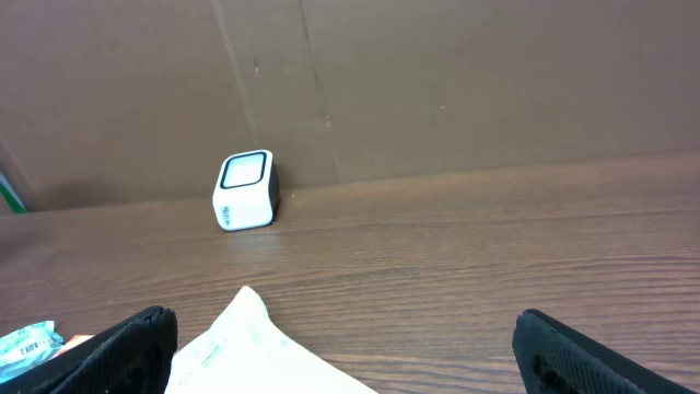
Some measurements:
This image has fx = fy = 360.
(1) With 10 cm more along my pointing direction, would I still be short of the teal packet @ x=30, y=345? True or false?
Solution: true
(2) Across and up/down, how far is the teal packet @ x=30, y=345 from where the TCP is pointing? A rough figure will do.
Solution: 33 cm to the left, then 22 cm down
